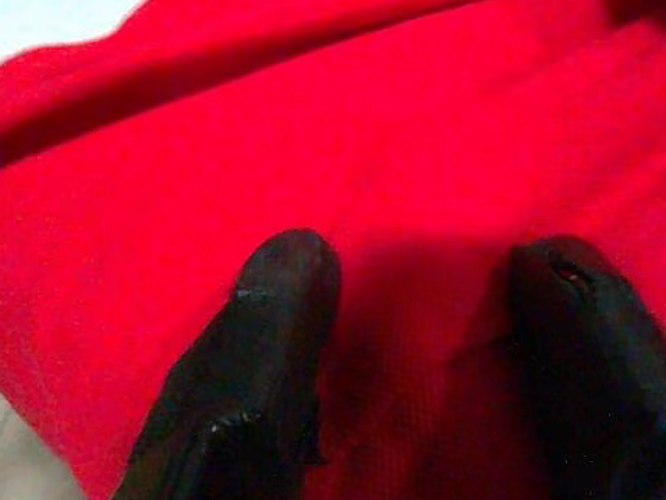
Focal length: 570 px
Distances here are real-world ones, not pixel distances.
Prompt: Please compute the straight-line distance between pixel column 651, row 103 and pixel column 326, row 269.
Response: 3.0 inches

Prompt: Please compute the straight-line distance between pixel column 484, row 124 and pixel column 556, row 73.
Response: 0.9 inches

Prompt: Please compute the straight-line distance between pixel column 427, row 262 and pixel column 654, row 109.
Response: 2.3 inches

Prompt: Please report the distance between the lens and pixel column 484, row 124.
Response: 4.5 inches

